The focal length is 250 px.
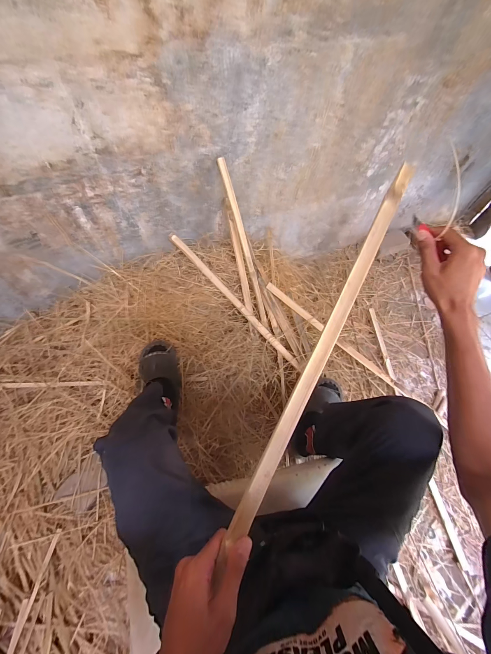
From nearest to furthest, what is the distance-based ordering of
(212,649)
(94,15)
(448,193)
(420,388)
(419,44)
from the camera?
(212,649)
(94,15)
(419,44)
(420,388)
(448,193)

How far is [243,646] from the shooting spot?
314 millimetres

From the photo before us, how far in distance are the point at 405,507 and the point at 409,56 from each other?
43.20 inches

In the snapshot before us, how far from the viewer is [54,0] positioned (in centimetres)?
43.2

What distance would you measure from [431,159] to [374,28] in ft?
1.88

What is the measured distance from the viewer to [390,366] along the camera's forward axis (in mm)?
1012

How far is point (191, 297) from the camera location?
89.2 centimetres

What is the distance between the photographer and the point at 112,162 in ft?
2.14

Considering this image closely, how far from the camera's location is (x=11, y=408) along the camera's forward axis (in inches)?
32.61

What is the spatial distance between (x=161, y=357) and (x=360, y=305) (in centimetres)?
88.1

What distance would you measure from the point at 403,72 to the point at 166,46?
65.7cm

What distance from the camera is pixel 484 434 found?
0.35 meters

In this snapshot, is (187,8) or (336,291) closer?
(187,8)

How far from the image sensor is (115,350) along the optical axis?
0.90 metres

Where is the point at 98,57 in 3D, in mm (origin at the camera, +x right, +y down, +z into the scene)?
(-286, -526, 500)

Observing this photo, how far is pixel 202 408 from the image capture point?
898 mm

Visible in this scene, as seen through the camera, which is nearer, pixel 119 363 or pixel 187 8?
pixel 187 8

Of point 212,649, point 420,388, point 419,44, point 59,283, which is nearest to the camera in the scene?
point 212,649

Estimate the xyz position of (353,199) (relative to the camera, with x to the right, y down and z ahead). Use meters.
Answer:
(0.509, -0.598, 1.179)

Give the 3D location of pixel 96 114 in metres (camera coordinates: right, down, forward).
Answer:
(-0.336, -0.482, 0.579)

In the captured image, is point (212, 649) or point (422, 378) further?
point (422, 378)

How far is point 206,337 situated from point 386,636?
76.8cm

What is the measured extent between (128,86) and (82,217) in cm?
36.2
